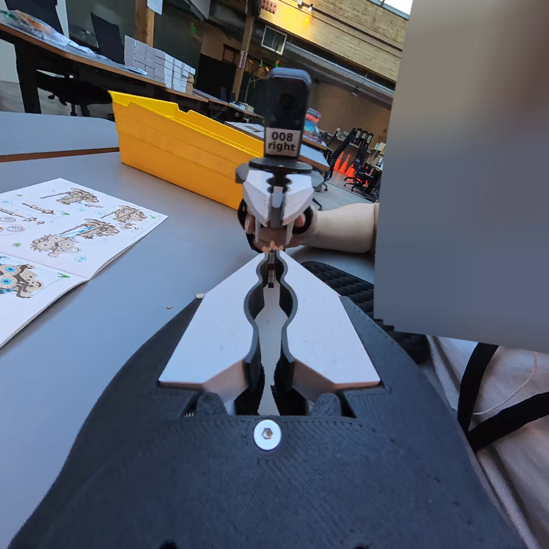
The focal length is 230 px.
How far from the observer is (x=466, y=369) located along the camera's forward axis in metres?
0.22

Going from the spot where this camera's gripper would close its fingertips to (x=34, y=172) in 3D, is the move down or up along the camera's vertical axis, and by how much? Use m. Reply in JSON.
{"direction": "up", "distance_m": 0.116}

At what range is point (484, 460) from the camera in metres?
0.20

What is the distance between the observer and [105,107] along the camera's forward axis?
3243 mm

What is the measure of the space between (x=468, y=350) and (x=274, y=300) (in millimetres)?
202

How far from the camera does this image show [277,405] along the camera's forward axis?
17.1 cm

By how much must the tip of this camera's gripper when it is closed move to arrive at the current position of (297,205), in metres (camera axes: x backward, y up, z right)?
(-0.026, 0.040, 0.019)

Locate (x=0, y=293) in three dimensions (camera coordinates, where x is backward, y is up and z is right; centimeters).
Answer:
(-15.6, -1.3, -18.6)

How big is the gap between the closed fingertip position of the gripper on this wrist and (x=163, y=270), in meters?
0.14

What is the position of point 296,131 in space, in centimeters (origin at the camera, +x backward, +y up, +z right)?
(-25.9, 16.1, 2.5)

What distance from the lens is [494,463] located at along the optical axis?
0.20 meters

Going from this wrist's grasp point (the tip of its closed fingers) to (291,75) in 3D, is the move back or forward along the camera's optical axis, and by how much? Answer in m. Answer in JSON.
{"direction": "forward", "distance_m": 0.068}

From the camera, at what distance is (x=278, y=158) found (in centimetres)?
28.4

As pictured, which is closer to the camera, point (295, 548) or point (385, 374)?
point (295, 548)

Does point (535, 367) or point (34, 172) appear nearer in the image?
point (535, 367)

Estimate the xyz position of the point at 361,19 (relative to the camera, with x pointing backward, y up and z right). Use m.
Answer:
(-4.831, 5.353, 1.832)

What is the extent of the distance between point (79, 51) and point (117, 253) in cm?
258.7

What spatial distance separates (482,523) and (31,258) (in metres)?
0.29

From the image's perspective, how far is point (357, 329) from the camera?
8.0 cm

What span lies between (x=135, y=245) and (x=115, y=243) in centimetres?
1.8

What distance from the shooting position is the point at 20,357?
138 mm

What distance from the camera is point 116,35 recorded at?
110.44 inches

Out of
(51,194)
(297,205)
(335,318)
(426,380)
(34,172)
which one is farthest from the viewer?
(34,172)

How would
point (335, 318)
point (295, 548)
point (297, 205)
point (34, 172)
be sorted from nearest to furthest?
point (295, 548) → point (335, 318) → point (297, 205) → point (34, 172)

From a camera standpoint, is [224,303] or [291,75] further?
[291,75]
